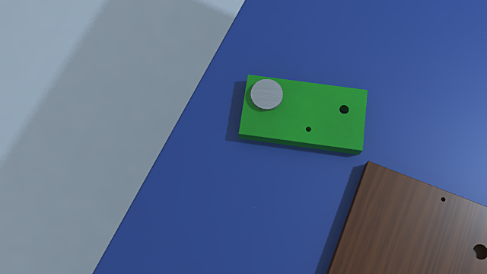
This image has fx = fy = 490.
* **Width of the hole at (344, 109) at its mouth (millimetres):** 10
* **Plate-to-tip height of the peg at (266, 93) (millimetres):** 7
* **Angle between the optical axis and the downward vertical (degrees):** 16
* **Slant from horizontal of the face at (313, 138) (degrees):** 1
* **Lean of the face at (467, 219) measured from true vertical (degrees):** 90
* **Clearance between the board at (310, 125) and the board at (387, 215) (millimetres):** 12
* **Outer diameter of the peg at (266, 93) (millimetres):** 35
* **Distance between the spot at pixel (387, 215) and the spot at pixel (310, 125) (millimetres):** 124
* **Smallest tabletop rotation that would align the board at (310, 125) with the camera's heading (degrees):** 79
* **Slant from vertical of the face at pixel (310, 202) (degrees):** 90
